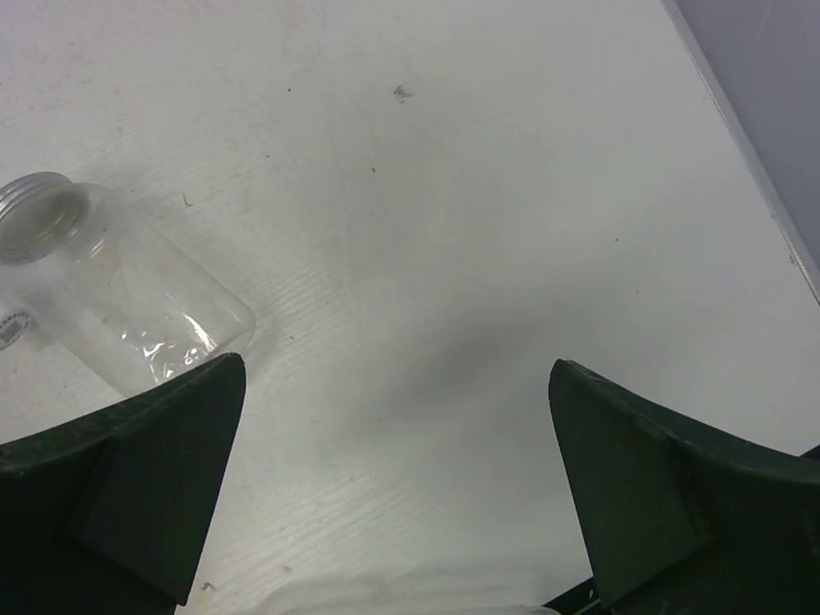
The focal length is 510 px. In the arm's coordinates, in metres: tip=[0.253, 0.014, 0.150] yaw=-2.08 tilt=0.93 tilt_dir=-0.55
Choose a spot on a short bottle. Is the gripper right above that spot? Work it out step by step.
Short bottle: at (122, 301)
Where the gripper would land: (387, 353)
Gap right in the picture ≈ -0.154 m
Gap up in the picture ≈ 0.029 m
Picture right, in the arm's axes = (cos(yaw), sin(yaw)) = (cos(-2.08), sin(-2.08)) = (-0.487, -0.873)
Picture up, in the arm's axes = (-sin(yaw), cos(yaw)) = (0.873, -0.487)
Move = gap right * picture right + gap up * picture up = -0.154 * (-0.487, -0.873) + 0.029 * (0.873, -0.487) = (0.100, 0.120) m
Goal = tip + move = (0.253, 0.014) + (0.100, 0.120) = (0.353, 0.134) m
Distance to move = sqrt(0.100^2 + 0.120^2) = 0.156 m
Lined up (within 0.02 m)? 0.156 >= 0.02, so no
